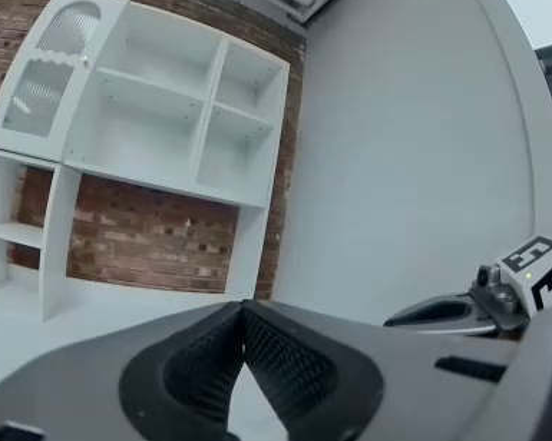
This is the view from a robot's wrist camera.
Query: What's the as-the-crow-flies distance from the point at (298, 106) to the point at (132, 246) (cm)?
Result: 120.4 centimetres
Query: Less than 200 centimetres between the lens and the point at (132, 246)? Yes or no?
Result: Yes
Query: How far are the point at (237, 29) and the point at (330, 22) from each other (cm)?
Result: 60.8 centimetres
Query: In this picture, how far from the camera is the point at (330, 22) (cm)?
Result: 104.4 centimetres
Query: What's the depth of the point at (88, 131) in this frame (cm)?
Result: 53.5 centimetres
